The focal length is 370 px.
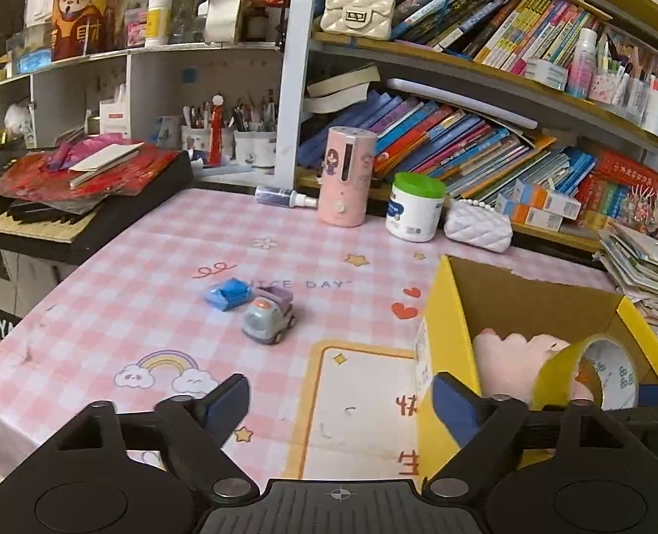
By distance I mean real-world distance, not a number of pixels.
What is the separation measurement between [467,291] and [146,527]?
0.361m

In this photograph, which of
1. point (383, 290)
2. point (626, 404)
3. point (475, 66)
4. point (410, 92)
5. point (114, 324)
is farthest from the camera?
point (410, 92)

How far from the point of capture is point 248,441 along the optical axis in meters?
0.281

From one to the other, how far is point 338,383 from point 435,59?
22.55 inches

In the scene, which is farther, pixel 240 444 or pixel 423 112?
pixel 423 112

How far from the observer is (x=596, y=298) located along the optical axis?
34.2 cm

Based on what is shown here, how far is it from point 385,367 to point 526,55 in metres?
0.671

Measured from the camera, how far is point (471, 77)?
61.5 cm

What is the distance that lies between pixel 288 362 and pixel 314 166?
524mm

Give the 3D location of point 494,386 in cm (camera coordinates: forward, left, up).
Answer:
(28.8, -14.4, -10.3)

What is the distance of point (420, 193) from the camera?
598mm

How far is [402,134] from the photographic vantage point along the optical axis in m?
0.721

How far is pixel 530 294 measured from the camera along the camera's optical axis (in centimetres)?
35.1

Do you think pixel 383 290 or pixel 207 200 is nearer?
pixel 383 290

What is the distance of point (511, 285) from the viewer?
0.351 meters

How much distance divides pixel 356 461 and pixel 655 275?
62.0 centimetres

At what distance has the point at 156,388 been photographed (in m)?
0.312

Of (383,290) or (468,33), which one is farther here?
(468,33)

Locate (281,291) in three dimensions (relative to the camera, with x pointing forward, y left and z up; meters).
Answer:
(0.404, 0.052, -0.026)

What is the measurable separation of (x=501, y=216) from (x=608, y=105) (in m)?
0.340

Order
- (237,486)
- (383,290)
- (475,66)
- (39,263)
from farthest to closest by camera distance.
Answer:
1. (39,263)
2. (475,66)
3. (383,290)
4. (237,486)

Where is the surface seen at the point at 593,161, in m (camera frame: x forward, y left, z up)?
(0.668, -0.600, 0.255)

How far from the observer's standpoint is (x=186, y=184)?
761mm
